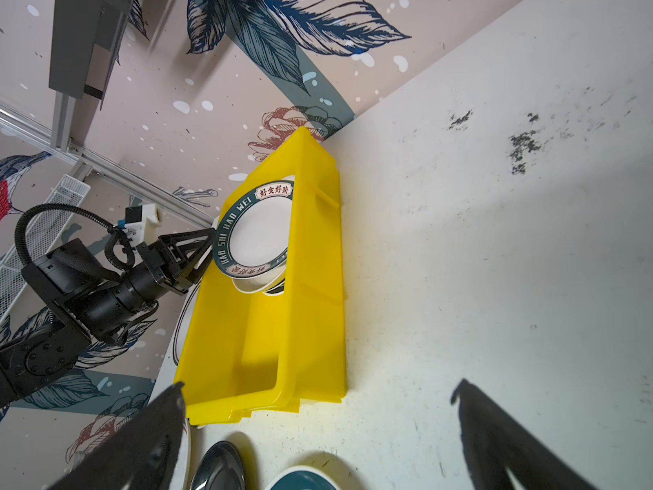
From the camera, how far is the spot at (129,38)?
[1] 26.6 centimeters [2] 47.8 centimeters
2
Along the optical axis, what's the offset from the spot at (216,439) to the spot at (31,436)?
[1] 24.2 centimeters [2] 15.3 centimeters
2
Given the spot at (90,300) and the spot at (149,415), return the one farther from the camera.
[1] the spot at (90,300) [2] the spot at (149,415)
1
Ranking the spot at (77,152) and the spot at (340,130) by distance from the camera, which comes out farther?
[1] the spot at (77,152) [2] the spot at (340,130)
1
